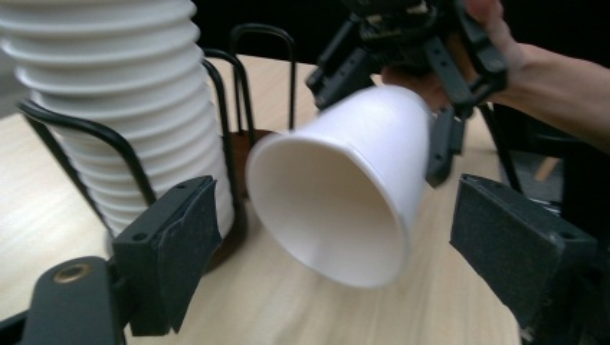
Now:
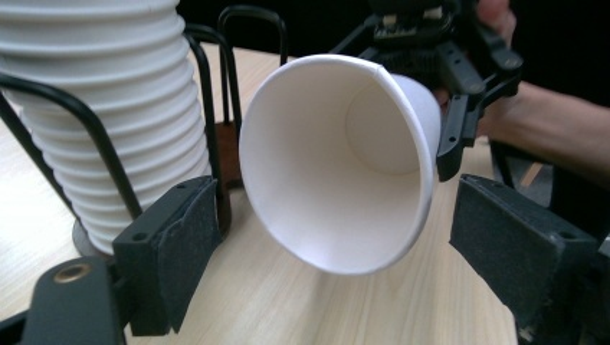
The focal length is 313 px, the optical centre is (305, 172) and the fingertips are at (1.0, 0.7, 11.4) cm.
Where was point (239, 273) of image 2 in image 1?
[257, 278]
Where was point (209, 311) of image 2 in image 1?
[231, 314]
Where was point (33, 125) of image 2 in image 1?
[73, 152]
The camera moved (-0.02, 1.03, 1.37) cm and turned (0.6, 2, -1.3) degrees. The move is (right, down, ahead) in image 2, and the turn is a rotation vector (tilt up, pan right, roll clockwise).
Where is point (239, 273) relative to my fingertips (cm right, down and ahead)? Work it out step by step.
Match in image 1: (257, 278)
Lens distortion: small
Corrected for the turn = (257, 278) rotated by (-0.6, -2, 1.3) degrees = (243, 281)
Shift in y = 281 - 273 = 8 px, too small to triangulate
Depth ≈ 20.7 cm
Right of the camera = (x - centre x) * depth / focal length = (239 - 305) * 20.7 / 313 = -4.4 cm
Down from the camera = (y - centre y) * depth / focal length = (273 - 172) * 20.7 / 313 = 6.7 cm
Offset = (right, down, depth) - fingertips = (-4.4, 6.7, 20.7) - (1.0, 0.7, 11.4) = (-5.4, 6.0, 9.3) cm
Is that point where the fingertips would close? no
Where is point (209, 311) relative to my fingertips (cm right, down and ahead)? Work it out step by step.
Match in image 1: (231, 314)
Lens distortion: small
Corrected for the turn = (231, 314) rotated by (-0.6, -2, 1.3) degrees = (216, 317)
Shift in x = 216 - 209 = 7 px, too small to triangulate
Depth ≈ 18.5 cm
Right of the camera = (x - centre x) * depth / focal length = (209 - 305) * 18.5 / 313 = -5.7 cm
Down from the camera = (y - centre y) * depth / focal length = (311 - 172) * 18.5 / 313 = 8.2 cm
Offset = (right, down, depth) - fingertips = (-5.7, 8.2, 18.5) - (1.0, 0.7, 11.4) = (-6.7, 7.5, 7.1) cm
Is that point where the fingertips would close? no
